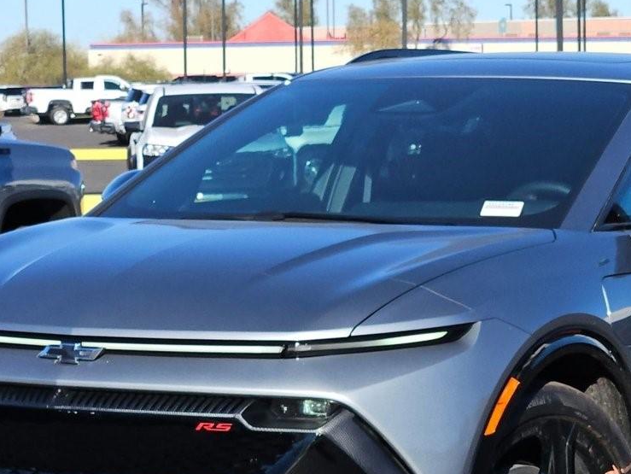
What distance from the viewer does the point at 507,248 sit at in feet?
18.4

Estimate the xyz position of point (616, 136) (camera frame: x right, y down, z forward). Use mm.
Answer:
(925, -311, 6261)

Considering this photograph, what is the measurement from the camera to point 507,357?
530 cm

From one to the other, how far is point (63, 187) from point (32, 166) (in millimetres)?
365

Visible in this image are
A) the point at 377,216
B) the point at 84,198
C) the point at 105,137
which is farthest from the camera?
the point at 105,137

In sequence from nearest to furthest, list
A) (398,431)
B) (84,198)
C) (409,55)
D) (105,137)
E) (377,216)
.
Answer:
(398,431) < (377,216) < (409,55) < (84,198) < (105,137)

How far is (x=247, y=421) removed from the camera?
16.5 ft

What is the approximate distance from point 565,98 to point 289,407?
6.36 ft

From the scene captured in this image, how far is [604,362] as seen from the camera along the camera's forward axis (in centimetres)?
574

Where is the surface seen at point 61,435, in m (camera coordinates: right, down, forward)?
(-0.64, 0.50, 5.20)

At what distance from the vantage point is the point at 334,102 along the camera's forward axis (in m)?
6.86

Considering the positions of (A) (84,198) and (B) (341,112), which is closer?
(B) (341,112)

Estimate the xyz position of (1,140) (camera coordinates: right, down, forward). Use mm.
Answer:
(-2532, -776, 16700)

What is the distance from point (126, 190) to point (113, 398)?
1.77 meters

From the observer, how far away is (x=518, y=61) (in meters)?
7.02

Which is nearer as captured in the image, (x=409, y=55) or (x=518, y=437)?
(x=518, y=437)

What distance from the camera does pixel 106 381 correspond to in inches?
202

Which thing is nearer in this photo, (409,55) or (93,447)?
(93,447)

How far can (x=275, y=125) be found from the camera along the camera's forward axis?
22.6 feet

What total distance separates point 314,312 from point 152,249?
2.46ft

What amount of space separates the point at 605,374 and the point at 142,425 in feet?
4.72

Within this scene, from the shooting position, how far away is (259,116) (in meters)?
7.03

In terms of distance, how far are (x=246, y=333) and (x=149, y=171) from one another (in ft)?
6.25
